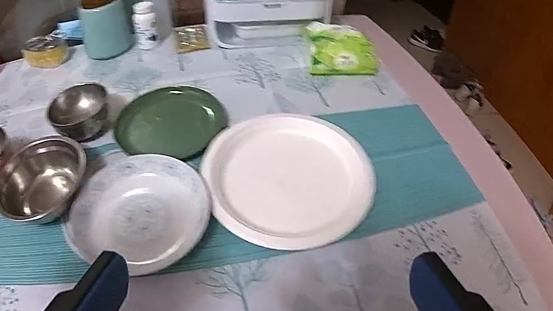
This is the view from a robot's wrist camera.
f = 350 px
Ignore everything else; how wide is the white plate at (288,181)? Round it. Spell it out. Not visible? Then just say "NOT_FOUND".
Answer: Twenty-two centimetres
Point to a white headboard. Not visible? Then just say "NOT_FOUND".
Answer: NOT_FOUND
